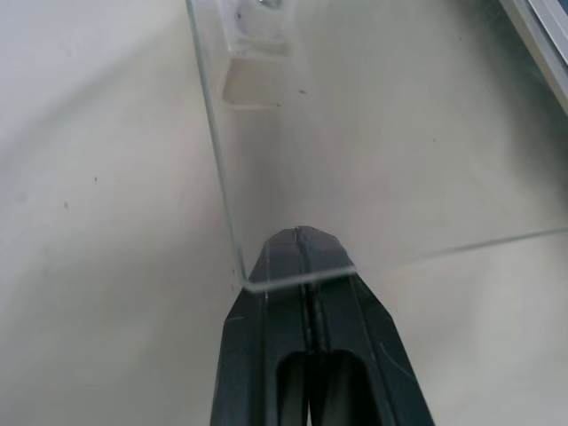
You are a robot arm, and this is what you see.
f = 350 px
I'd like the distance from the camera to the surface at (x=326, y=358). 61 millimetres.
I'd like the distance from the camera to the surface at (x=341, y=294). 68 millimetres.
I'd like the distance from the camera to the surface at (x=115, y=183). 111 millimetres.
